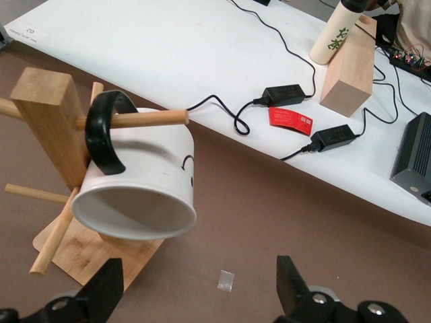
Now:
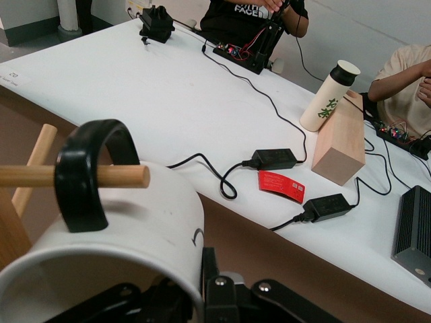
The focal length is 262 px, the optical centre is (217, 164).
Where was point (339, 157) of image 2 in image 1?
[346, 89]
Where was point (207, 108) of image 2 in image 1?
[217, 48]
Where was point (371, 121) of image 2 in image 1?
[385, 48]
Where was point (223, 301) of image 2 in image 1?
on the gripper
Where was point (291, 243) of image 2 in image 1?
[299, 170]
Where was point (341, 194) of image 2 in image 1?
[346, 125]
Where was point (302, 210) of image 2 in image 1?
[310, 142]
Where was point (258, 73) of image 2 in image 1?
[266, 4]
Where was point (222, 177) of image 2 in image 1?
[235, 115]
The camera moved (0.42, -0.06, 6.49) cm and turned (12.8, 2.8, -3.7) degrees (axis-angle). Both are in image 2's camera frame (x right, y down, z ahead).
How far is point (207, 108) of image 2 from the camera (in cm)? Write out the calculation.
In image 1: (217, 48)
Lens distortion: small
With the camera's turn undone = (217, 48) rotated by (-12.8, -2.8, 3.7) degrees = (210, 112)
Shift in y = 112 − 108 = 4 px, too small to triangulate
Depth ≈ 74.2 cm
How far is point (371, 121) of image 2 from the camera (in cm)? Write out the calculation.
In image 1: (385, 48)
Lens distortion: small
With the camera's turn undone = (385, 48) rotated by (-12.8, -2.8, 3.7) degrees = (362, 124)
Shift in x = 362 − 371 = -9 px, too small to triangulate
Depth ≈ 99.6 cm
